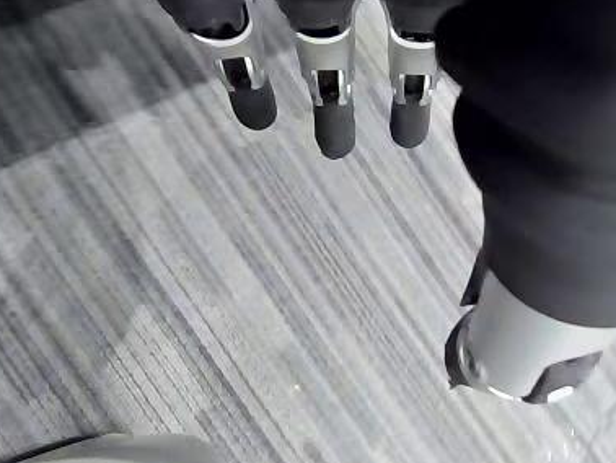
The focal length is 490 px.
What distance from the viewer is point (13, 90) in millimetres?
537

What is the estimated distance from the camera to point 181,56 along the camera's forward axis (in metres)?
0.574

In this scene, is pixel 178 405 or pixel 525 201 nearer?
pixel 525 201

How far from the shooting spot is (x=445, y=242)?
592mm

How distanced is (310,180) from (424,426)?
312 millimetres

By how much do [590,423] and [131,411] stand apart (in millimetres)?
543

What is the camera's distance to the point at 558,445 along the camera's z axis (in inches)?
22.87

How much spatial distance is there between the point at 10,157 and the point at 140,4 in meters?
0.213

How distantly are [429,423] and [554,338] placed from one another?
49.6 cm

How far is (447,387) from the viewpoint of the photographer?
1.852 feet

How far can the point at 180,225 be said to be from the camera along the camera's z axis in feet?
1.776

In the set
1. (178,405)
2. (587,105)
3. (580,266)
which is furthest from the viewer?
(178,405)

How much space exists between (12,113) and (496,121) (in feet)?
1.864

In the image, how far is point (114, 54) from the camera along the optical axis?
0.561 meters

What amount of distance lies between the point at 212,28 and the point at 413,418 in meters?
0.516

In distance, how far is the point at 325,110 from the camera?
18.6 centimetres

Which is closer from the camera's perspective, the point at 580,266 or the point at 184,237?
the point at 580,266

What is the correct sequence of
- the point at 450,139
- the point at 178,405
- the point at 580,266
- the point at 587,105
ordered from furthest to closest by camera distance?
the point at 450,139, the point at 178,405, the point at 580,266, the point at 587,105

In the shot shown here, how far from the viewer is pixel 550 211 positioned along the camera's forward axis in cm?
7.5

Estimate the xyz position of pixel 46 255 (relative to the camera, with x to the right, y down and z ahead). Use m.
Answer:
(-0.246, 0.022, 0.517)

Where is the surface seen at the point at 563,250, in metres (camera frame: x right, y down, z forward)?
(0.045, 0.003, 0.081)

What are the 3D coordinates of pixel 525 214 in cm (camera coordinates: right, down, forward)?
(3.7, -0.3, 7.9)
